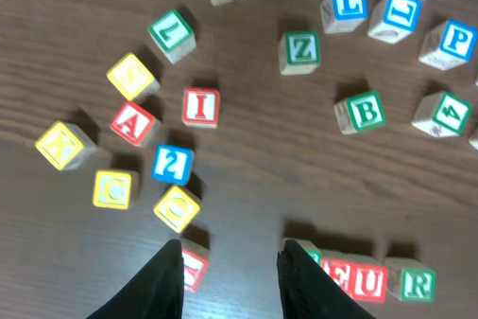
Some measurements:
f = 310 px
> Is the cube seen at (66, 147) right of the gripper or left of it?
I'm going with left.
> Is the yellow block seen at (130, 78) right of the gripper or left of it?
I'm going with left.
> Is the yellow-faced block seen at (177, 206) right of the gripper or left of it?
I'm going with left.
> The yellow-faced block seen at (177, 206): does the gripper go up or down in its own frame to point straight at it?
You'd move down.
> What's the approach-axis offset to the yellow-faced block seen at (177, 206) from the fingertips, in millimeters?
142 mm forward.
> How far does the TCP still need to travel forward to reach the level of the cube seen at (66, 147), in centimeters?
It's 16.2 cm.
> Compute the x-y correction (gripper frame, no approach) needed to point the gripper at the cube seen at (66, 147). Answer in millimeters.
Move 137 mm left and 40 mm down.
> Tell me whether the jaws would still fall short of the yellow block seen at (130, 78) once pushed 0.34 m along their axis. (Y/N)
N
